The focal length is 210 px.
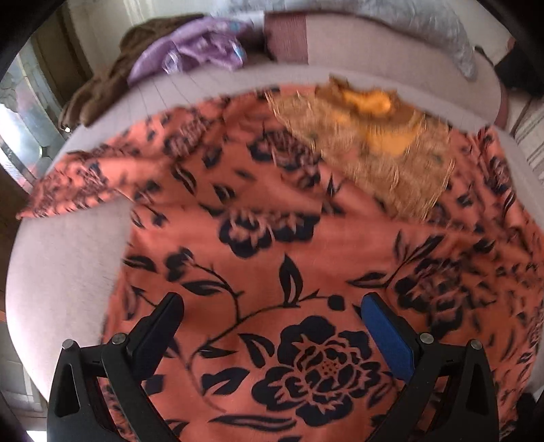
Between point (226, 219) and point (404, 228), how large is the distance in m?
0.121

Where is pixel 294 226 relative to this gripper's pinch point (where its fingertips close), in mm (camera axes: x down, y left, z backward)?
(-39, -16, -5)

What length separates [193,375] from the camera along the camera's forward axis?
0.095 metres

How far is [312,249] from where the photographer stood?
0.130 metres

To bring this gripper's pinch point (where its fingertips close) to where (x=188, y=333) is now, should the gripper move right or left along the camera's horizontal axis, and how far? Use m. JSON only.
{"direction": "left", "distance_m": 0.050}

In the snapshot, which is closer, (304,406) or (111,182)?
(304,406)

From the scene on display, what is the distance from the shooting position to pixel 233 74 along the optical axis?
30.3cm

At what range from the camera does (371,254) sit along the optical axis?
0.120 meters

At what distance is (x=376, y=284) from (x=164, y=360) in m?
0.143

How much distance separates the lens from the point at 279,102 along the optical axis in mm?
223

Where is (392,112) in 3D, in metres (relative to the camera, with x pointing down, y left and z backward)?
(-0.161, -0.162, -0.210)

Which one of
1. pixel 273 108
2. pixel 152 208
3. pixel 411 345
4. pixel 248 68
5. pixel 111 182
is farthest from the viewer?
pixel 248 68

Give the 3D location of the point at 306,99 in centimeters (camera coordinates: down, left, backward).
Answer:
(-16.8, -4.5, -22.2)

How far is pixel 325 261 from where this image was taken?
0.127 metres

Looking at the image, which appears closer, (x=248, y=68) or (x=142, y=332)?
(x=142, y=332)

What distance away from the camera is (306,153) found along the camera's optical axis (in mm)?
178

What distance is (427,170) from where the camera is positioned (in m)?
0.169

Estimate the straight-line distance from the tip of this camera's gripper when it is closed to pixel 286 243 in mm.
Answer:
30

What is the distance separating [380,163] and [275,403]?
8.25 inches

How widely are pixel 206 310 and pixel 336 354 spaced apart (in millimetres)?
82

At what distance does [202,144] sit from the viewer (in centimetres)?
18.6

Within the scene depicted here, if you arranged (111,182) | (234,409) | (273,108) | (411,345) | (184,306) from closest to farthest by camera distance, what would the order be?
1. (411,345)
2. (234,409)
3. (184,306)
4. (111,182)
5. (273,108)

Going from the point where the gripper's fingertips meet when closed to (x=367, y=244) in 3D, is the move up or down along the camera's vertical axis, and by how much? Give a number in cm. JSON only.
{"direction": "up", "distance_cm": 2.7}

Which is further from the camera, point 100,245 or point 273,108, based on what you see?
point 273,108

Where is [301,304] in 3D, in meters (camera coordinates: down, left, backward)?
(0.042, -0.018, -0.118)

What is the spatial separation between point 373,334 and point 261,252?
8.3 centimetres

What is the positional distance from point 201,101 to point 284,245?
0.884ft
